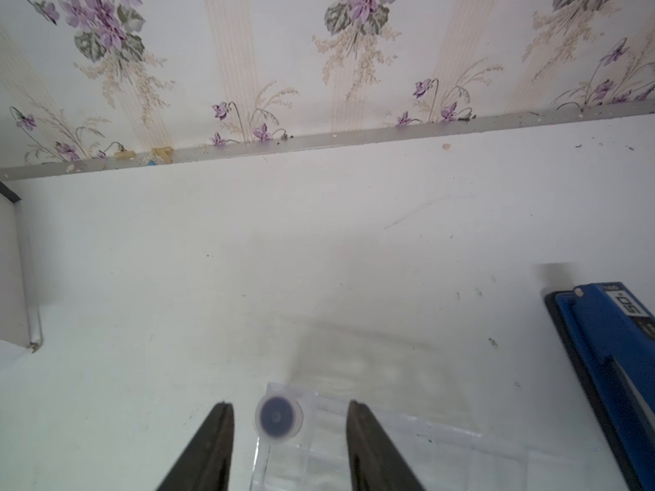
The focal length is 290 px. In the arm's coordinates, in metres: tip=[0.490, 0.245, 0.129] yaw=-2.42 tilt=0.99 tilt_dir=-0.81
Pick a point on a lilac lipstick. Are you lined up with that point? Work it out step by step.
Lilac lipstick: at (278, 418)
Spot straight below the gripper: (289, 420)
Offset right in the image ≈ -0.004 m
Offset up in the image ≈ 0.000 m
Image right, in the arm's axes = (cos(yaw), sin(yaw)) = (cos(-2.42), sin(-2.42)) = (-0.751, -0.661)
Image up, in the arm's axes = (-sin(yaw), cos(yaw)) = (0.661, -0.751)
Move = offset right * image right + offset up * image up = -0.004 * (-0.751, -0.661) + 0.000 * (0.661, -0.751) = (0.003, 0.003) m
New position = tip + move = (0.490, 0.245) + (0.003, 0.003) = (0.493, 0.248) m
Distance to move = sqrt(0.003^2 + 0.003^2) = 0.004 m
Lined up (within 0.02 m)? 0.004 < 0.02, so yes
